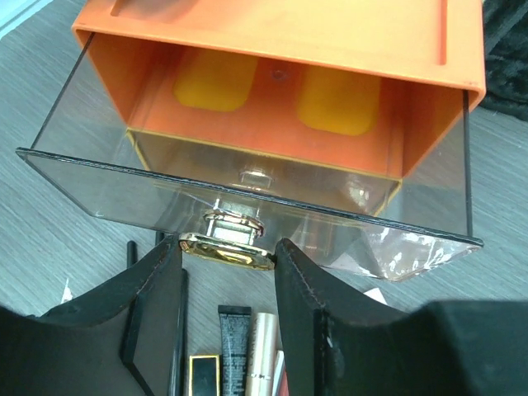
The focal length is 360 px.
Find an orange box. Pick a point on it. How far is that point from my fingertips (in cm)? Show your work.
Where the fingertips would meet: pixel (226, 245), depth: about 14.9 cm
Orange box: pixel (322, 82), depth: about 21.3 cm
Ahead = object depth - fingertip depth = 21.3 - 14.9 = 6.4 cm
Right of the fingertips: about 5.6 cm
Down from the fingertips: about -9.0 cm
Distance = sqrt(ahead^2 + right^2 + down^2) = sqrt(6.4^2 + 5.6^2 + (-9.0)^2) = 12.4 cm
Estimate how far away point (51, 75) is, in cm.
42.7
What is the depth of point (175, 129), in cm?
20.8
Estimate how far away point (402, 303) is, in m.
0.305
